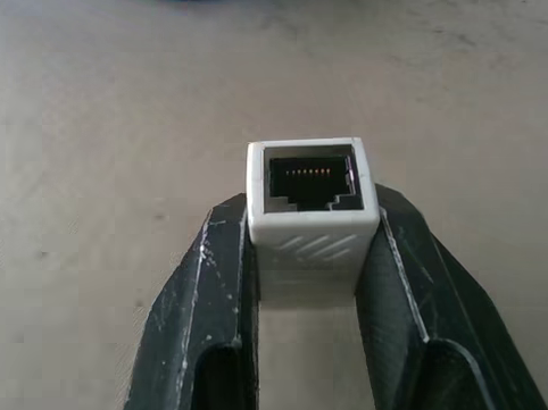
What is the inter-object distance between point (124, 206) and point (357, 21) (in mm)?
129

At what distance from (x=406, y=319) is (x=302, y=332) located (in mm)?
29

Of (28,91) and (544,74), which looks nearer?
(28,91)

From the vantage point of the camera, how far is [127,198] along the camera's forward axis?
121 millimetres

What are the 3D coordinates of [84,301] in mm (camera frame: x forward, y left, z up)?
(102, 43, -22)

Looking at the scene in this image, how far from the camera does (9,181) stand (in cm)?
12.0

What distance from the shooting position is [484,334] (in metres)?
0.06

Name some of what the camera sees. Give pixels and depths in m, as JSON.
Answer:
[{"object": "white coupler", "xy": [306, 193], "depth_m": 0.091}]

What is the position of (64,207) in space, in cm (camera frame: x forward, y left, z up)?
(11.7, 5.6, -0.1)

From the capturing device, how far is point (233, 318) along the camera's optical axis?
62 mm

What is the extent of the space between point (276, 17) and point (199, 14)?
1.26 inches

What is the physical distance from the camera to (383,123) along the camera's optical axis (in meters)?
0.15

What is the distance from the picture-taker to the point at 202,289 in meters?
0.07

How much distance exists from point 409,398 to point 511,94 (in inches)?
5.51

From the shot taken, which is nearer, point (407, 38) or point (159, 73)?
point (159, 73)

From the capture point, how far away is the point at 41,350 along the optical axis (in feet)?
0.31

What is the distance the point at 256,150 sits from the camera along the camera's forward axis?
8.8cm

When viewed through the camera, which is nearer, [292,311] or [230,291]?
[230,291]
